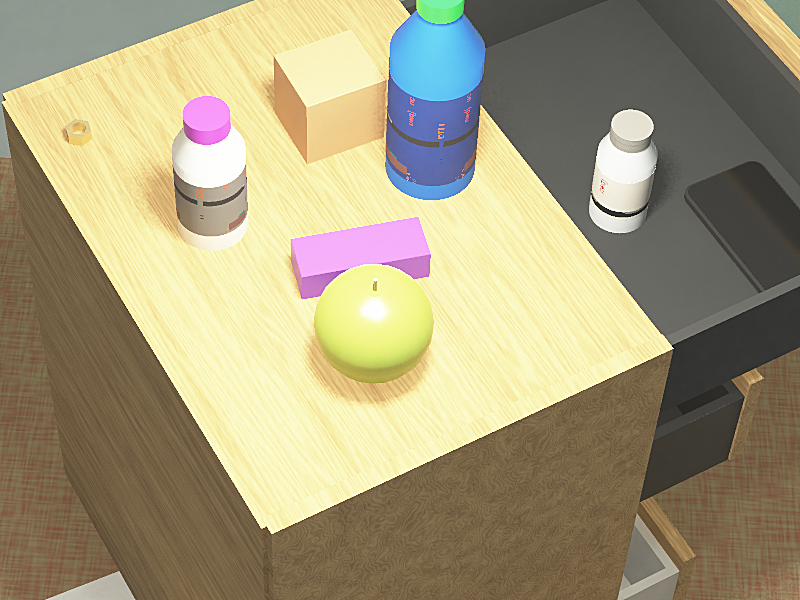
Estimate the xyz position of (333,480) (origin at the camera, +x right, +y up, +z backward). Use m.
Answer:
(-0.041, -0.110, -1.315)

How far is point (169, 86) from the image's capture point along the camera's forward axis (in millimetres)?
1509

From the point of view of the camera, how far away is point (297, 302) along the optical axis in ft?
4.583

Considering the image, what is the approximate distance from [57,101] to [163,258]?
0.528 feet

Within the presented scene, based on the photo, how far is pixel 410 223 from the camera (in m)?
1.409

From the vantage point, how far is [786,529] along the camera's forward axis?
1.861m

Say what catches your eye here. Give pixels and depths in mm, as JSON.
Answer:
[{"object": "block", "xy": [329, 96], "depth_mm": 1429}, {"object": "phone", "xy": [751, 222], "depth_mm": 1586}]

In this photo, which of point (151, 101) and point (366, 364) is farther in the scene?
point (151, 101)

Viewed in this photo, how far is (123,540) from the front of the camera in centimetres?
173.9

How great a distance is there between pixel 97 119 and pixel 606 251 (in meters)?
0.382

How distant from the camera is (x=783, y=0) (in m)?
3.551

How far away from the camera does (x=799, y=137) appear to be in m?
1.593

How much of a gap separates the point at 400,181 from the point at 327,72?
88 mm

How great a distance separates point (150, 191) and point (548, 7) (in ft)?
1.351

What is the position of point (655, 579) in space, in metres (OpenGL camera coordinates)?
(0.204, -0.223, -1.717)

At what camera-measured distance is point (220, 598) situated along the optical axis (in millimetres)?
1481

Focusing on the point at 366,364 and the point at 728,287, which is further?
the point at 728,287

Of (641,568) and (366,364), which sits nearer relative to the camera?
(366,364)
